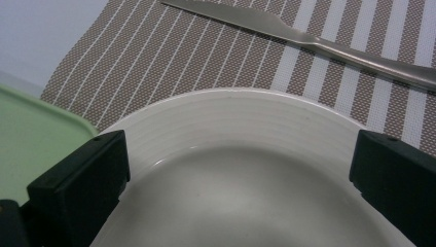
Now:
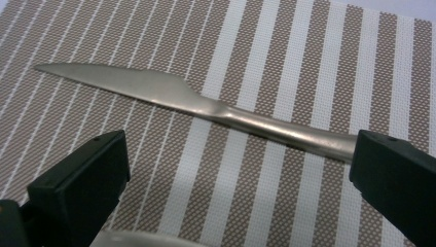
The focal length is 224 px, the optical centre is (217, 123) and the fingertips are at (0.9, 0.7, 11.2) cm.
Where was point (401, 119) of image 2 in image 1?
out of view
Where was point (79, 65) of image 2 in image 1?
[195, 2]
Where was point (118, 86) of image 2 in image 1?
[226, 18]
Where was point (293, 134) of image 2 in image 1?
[367, 62]
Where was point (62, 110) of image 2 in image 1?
[181, 34]
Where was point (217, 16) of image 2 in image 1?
out of view
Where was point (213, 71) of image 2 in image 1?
[302, 11]
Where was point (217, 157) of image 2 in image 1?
[304, 75]
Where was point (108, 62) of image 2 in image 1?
[217, 2]
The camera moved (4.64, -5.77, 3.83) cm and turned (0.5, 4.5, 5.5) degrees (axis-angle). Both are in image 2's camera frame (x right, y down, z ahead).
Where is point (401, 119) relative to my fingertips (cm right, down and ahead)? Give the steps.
In image 1: out of view, so can't triangulate
Depth by eye ≈ 13.2 cm
Right of the camera ≈ 11.0 cm
Down from the camera ≈ -0.2 cm
From the fingertips = (right, down, depth) - fingertips = (11.0, -0.2, 13.2) - (0.9, 0.7, 11.2) = (10.1, -0.9, 2.0) cm
Between the fingers? no
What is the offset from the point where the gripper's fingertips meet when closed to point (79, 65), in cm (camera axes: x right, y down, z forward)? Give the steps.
In image 1: (195, 2)
Lens distortion: small
Without the rotation = (195, 2) rotated by (-0.5, -4.5, -5.5) degrees = (166, 6)
Shift in x = 166 - 79 = 87 px
Pixels from centre = 166 - 217 = -51 px
Depth = (focal length * move right - pixels from centre * move ahead) / shift = (224 * 4.64 - (-51) * 3.83) / 87 = (1039.36 - (-195.33)) / 87 = 1234.69 / 87 = 14.2 cm
Right of the camera = (x - centre x) * depth / focal length = (79 - 217) * 14.2 / 224 = -8.7 cm
Down from the camera = (y - centre y) * depth / focal length = (65 - 123) * 14.2 / 224 = -3.7 cm
From the fingertips = (right, down, depth) - fingertips = (-8.7, -3.7, 14.2) - (0.9, 0.7, 11.2) = (-9.6, -4.4, 3.0) cm
Between the fingers? no
